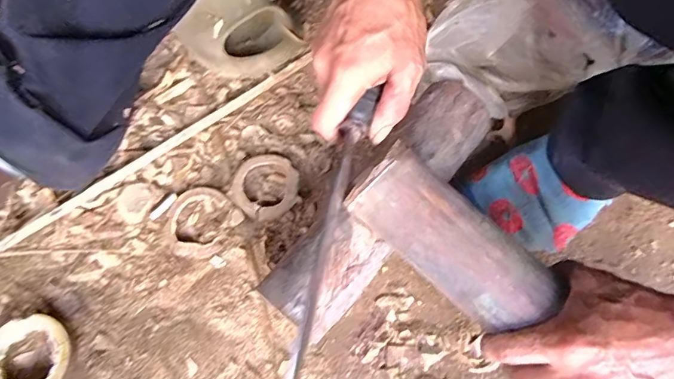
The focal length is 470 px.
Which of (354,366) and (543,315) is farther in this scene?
(354,366)

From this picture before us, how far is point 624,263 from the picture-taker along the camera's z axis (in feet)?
1.45

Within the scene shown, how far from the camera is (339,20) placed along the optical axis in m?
0.32

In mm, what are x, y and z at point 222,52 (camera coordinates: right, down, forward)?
(-117, -139, 476)

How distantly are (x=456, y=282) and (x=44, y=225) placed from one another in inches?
15.37

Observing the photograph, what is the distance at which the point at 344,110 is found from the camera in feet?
1.08

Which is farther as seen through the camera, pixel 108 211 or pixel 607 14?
pixel 108 211

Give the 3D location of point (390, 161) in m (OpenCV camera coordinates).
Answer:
(0.041, -0.022, 0.354)

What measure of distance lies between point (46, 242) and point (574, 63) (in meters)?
0.56

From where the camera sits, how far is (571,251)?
44.8 cm

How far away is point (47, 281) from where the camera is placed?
447 mm

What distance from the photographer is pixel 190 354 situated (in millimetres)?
422

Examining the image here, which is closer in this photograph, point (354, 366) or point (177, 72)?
point (354, 366)

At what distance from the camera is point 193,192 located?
473 mm

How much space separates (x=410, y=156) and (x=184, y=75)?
297mm

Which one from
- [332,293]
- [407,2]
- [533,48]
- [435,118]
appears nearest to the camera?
[407,2]

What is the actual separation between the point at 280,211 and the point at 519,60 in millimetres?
297

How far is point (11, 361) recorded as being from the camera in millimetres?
420

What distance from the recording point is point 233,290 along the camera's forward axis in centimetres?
44.0

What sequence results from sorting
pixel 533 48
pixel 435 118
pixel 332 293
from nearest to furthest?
pixel 332 293, pixel 435 118, pixel 533 48

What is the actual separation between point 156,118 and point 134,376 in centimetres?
25.9

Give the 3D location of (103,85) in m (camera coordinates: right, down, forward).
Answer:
(-0.218, -0.097, 0.435)

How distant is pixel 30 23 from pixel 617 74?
496mm
